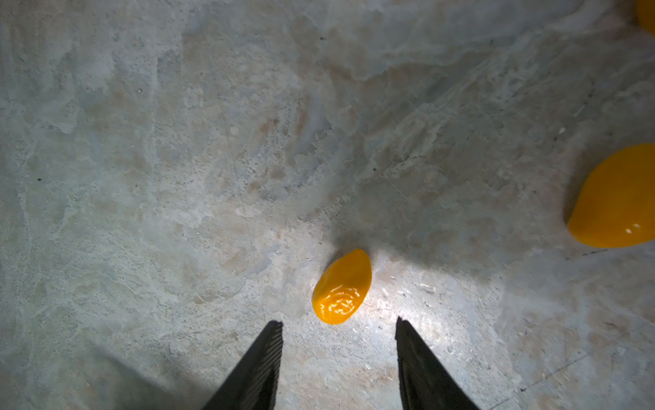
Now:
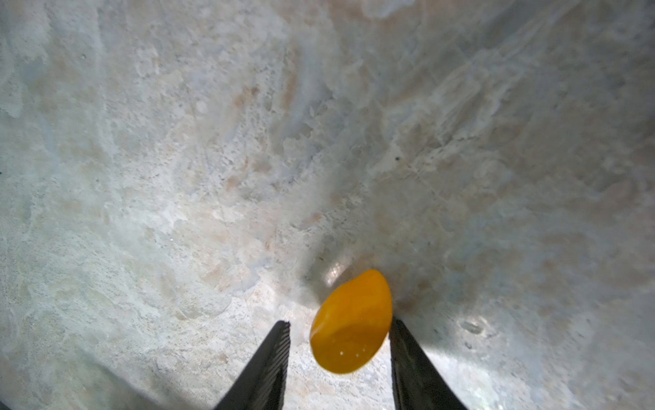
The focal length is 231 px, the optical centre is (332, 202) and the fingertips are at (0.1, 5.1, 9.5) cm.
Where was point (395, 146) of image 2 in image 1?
[373, 161]
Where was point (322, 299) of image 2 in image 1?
[320, 275]
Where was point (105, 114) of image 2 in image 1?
[152, 133]
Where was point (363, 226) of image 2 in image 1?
[351, 217]
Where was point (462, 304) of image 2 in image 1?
[420, 272]
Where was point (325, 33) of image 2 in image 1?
[327, 87]
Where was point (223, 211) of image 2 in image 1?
[244, 208]
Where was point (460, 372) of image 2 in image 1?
[422, 326]
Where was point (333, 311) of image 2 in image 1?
[328, 282]
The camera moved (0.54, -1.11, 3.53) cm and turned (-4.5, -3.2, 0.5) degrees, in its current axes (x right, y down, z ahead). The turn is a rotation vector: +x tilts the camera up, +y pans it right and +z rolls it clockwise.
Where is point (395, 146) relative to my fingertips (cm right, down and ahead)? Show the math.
Same point in image 1: (373, 161)
Lens distortion: small
Without the rotation = (373, 161) rotated by (4.5, 3.2, -0.5) degrees = (387, 141)
Disparity in x = 387 - 395 = -8 px, too small to triangulate
Depth ≈ 7.8 cm
Right of the camera = (x - centre x) · depth / focal length = (395 - 332) · 7.8 / 231 = 2.1 cm
Down from the camera = (y - centre y) · depth / focal length = (146 - 202) · 7.8 / 231 = -1.9 cm
From the fingertips = (right, down, depth) - fingertips = (2.1, -1.9, 7.8) - (0.1, 5.1, 9.5) = (2.0, -7.0, -1.7) cm
Would closing now pinch that exact spot? no
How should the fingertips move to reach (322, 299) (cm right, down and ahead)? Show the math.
Same point in image 1: (320, 275)
Lens distortion: small
Without the rotation = (320, 275) rotated by (4.5, 3.2, -0.5) degrees = (334, 255)
Disparity in y = 255 - 299 = -44 px
Pixels from centre = 255 - 202 = 53 px
Depth = (focal length · move down - pixels from centre · move ahead) / disparity = (231 · (-1.11) - 53 · 3.53) / (-44) = (-256.41 - 187.09) / (-44) = -443.5 / (-44) = 10.1 cm
Right of the camera ≈ -0.4 cm
Down from the camera ≈ 4.0 cm
From the fingertips = (right, down, depth) - fingertips = (-0.4, 4.0, 10.1) - (0.1, 5.1, 9.5) = (-0.5, -1.1, 0.6) cm
Would closing now pinch that exact spot? maybe
